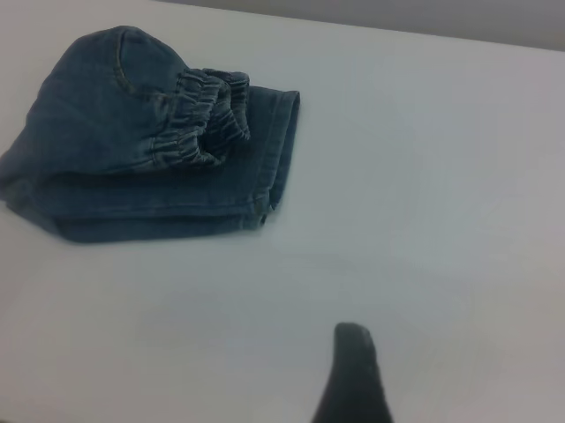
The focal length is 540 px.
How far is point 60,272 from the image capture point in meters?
0.517

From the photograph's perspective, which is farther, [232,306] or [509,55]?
[509,55]

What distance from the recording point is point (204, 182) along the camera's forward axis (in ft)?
1.772

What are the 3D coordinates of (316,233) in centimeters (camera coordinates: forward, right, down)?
(54.1, 3.9, 1.8)

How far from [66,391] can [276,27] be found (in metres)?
0.533

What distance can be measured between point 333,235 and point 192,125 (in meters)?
0.176

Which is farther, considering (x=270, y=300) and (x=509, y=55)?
(x=509, y=55)

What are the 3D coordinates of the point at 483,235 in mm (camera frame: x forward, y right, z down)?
(538, 205, 20)

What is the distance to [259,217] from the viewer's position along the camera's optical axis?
1.737ft

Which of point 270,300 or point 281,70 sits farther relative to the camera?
point 281,70

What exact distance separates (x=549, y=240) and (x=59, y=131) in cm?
49.7

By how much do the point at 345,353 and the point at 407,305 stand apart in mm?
76

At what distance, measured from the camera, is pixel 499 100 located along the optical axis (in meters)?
0.650

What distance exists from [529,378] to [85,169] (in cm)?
44.1

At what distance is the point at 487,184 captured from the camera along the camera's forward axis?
0.575 metres

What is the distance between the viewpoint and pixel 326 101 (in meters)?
0.654

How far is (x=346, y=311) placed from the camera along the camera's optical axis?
0.492m

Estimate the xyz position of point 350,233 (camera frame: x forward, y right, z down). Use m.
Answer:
(0.541, 0.073, 0.018)

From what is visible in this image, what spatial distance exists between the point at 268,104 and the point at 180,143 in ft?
0.498

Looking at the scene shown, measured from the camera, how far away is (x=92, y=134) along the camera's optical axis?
1.752 feet

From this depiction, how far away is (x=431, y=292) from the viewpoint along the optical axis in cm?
50.3
